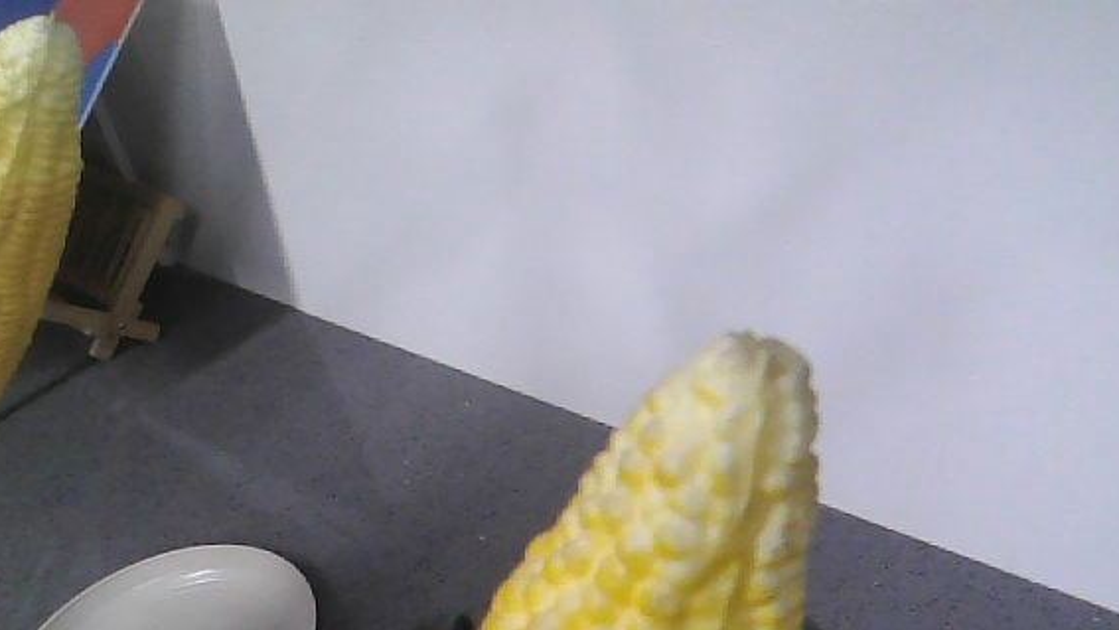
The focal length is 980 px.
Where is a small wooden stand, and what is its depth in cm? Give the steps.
Position in the image: (123, 218)
Edges: (92, 355), (140, 183)
Apparent size = sqrt((140 - 92)^2 + (355 - 183)^2) = 179 px
Physical size ≈ 19.4 cm
Distance = focal length * physical size / apparent size = 980 * 19.4 / 179 = 106.2 cm
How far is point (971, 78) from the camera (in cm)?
52.7
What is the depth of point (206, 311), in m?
1.06
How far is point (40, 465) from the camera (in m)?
0.88
